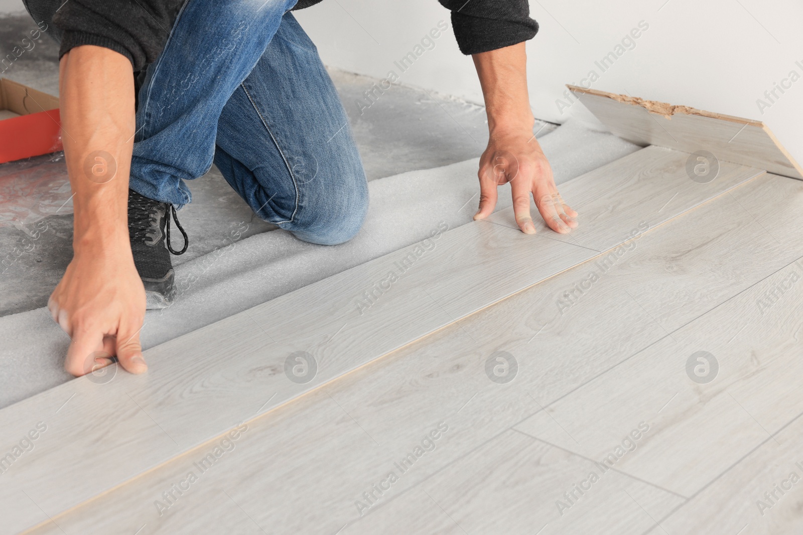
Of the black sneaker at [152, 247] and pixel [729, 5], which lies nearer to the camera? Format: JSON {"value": "black sneaker at [152, 247]"}
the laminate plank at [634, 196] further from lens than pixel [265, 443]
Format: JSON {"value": true}
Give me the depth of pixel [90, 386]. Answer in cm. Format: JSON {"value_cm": 106}
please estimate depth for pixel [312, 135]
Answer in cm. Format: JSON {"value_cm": 141}
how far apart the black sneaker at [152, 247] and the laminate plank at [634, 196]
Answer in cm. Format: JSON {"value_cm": 77}
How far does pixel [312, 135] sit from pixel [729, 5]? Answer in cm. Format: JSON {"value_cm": 73}
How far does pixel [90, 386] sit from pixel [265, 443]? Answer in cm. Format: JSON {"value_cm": 23}
